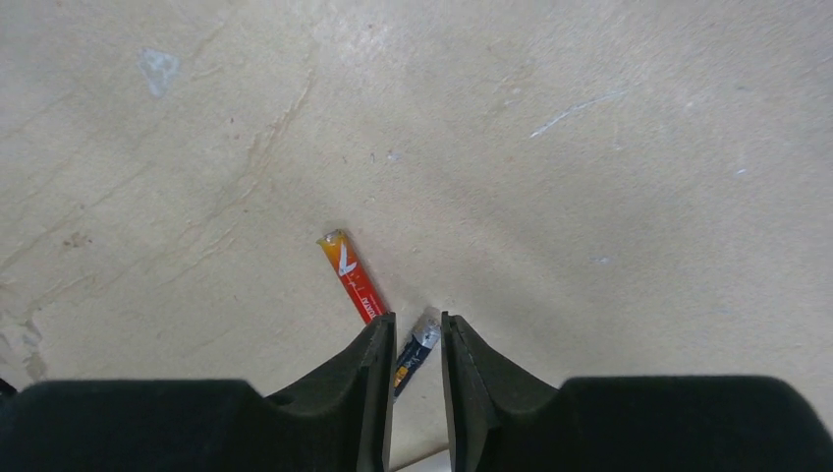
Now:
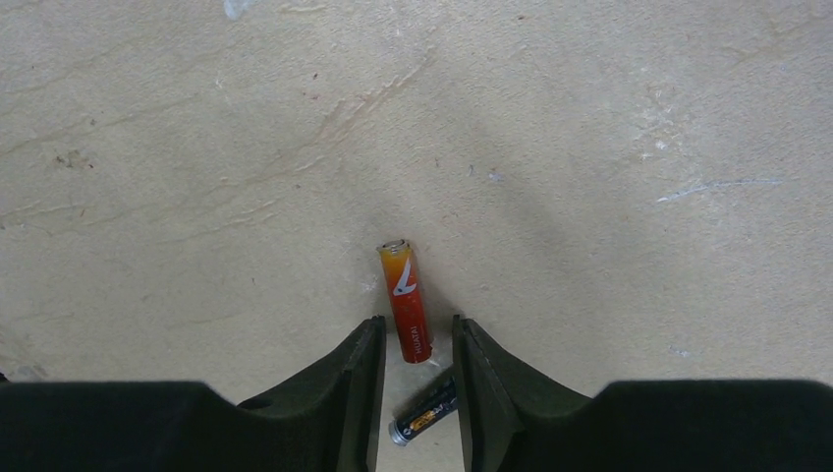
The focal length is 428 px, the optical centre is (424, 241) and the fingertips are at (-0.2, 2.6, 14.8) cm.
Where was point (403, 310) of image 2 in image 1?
[352, 286]
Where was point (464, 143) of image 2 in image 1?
[360, 137]
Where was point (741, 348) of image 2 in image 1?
[650, 241]
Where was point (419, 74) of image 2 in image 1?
[308, 94]
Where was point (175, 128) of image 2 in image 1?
[142, 193]
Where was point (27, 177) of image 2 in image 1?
[48, 263]
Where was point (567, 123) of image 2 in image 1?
[435, 96]
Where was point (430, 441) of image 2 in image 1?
[417, 394]
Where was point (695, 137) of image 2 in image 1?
[543, 75]
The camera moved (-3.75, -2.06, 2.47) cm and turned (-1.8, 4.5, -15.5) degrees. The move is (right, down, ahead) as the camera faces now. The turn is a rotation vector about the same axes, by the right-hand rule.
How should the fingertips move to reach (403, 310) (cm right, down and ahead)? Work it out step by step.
In image 1: (352, 286)
Lens distortion: small
Corrected for the turn = (352, 286) rotated by (1.8, -4.5, 15.5) degrees = (310, 248)
Shift in x = 310 - 403 = -93 px
Pixels from centre = 310 - 424 = -114 px
Depth = (focal length * move right - pixels from centre * move ahead) / shift = (428 * (-3.75) - (-114) * 2.47) / (-93) = (-1605 - (-281.58)) / (-93) = -1323.42 / (-93) = 14.2 cm
Right of the camera = (x - centre x) * depth / focal length = (403 - 424) * 14.2 / 428 = -0.7 cm
Down from the camera = (y - centre y) * depth / focal length = (310 - 241) * 14.2 / 428 = 2.3 cm
From the fingertips = (right, down, depth) - fingertips = (-0.7, 2.3, 14.2) - (-0.2, 2.6, 14.8) = (-0.5, -0.3, -0.6) cm
Is that point where the fingertips would close? yes
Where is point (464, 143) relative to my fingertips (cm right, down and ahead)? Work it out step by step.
In image 1: (360, 137)
Lens distortion: small
Corrected for the turn = (360, 137) rotated by (1.8, -4.5, 15.5) degrees = (358, 103)
Shift in x = 358 - 464 = -106 px
Pixels from centre = 358 - 424 = -66 px
Depth = (focal length * move right - pixels from centre * move ahead) / shift = (428 * (-3.75) - (-66) * 2.47) / (-106) = (-1605 - (-163.02)) / (-106) = -1441.98 / (-106) = 13.6 cm
Right of the camera = (x - centre x) * depth / focal length = (464 - 424) * 13.6 / 428 = 1.3 cm
Down from the camera = (y - centre y) * depth / focal length = (143 - 241) * 13.6 / 428 = -3.1 cm
From the fingertips = (right, down, depth) - fingertips = (1.3, -3.1, 13.6) - (-0.2, 2.6, 14.8) = (1.5, -5.7, -1.2) cm
Is that point where the fingertips would close? no
